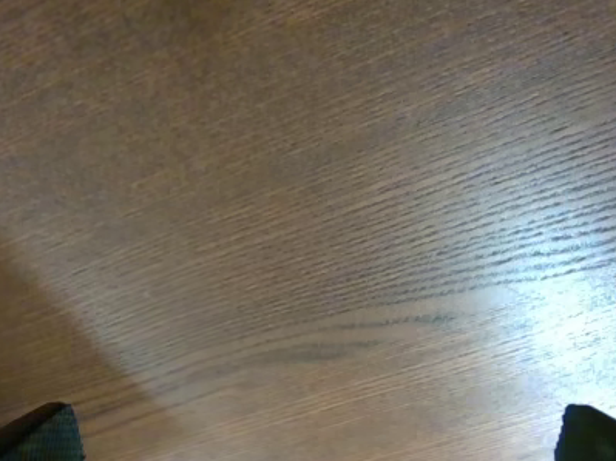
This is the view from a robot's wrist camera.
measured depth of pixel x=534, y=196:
19.3 cm
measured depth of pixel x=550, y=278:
20.8 cm
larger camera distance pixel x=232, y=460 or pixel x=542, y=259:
Pixel x=232, y=460
